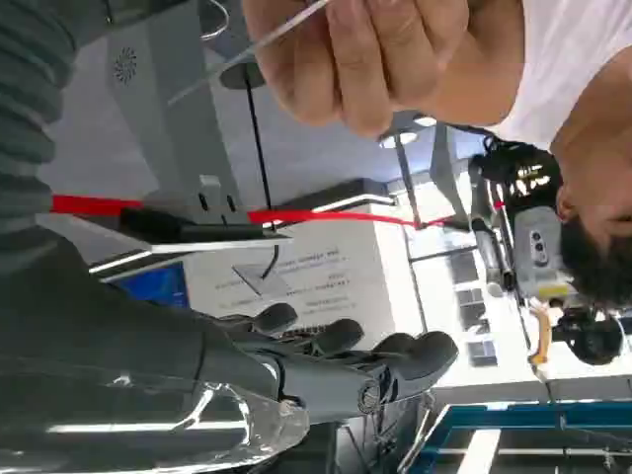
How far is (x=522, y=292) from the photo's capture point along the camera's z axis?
5.322ft

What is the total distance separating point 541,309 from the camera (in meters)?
1.599

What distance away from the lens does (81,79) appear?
211.9 cm

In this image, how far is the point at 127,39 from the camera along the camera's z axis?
1.156 metres
